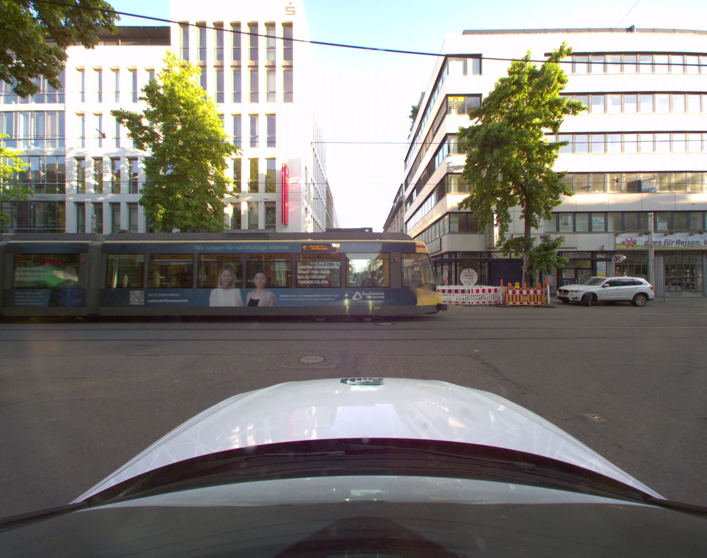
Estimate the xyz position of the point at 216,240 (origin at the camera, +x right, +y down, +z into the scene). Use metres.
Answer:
(-5.23, -1.34, 9.72)

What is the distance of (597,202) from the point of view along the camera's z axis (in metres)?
20.5

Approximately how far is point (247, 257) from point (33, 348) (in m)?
5.52

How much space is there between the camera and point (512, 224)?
67.2 ft

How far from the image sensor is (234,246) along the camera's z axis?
9.63 metres

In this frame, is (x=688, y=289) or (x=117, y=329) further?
(x=688, y=289)

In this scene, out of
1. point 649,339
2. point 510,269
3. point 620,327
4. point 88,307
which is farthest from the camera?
point 510,269

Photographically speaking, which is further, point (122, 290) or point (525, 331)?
point (122, 290)

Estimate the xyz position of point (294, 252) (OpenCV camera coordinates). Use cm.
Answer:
(-232, -90, 961)

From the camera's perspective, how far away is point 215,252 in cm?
961

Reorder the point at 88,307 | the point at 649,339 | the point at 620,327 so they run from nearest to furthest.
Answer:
the point at 649,339 → the point at 620,327 → the point at 88,307

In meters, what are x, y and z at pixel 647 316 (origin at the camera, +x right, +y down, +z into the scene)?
(11.53, 1.53, 10.56)

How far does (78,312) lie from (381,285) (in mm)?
10987

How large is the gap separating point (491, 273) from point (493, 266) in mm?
577

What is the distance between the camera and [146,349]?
6042mm

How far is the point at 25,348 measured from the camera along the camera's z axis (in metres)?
6.13

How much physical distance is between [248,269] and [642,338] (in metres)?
11.8

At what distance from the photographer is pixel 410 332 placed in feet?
25.2

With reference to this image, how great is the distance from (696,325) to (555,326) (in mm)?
4601

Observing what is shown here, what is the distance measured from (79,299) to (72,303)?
29cm

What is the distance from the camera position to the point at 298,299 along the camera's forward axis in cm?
957

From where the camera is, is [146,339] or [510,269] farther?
[510,269]

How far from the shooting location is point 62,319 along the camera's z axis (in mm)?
9754
